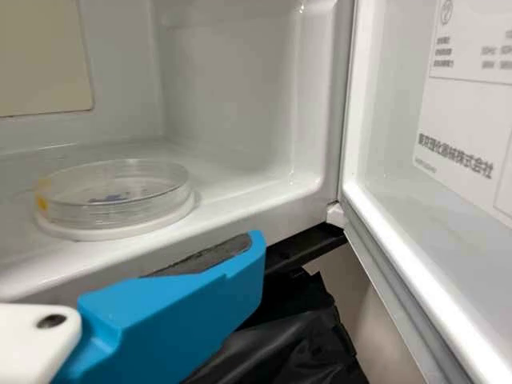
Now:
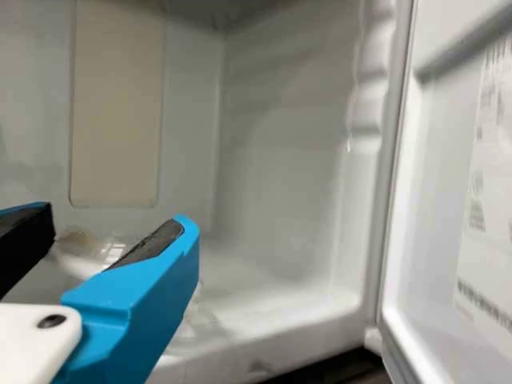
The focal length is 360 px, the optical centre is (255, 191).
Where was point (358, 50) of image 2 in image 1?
out of view
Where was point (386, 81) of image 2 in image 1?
out of view
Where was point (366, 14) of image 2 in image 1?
out of view
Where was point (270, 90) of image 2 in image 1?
out of view
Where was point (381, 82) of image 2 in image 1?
out of view
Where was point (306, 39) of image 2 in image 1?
out of view
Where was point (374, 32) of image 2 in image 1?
out of view
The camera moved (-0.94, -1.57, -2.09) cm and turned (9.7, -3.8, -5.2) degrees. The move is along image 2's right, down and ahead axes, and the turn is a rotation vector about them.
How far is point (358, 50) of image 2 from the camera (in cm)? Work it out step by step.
Same point in image 1: out of view, so can't triangulate
Depth ≈ 28.0 cm
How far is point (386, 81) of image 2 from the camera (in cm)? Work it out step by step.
Same point in image 1: out of view, so can't triangulate
Depth ≈ 26.3 cm
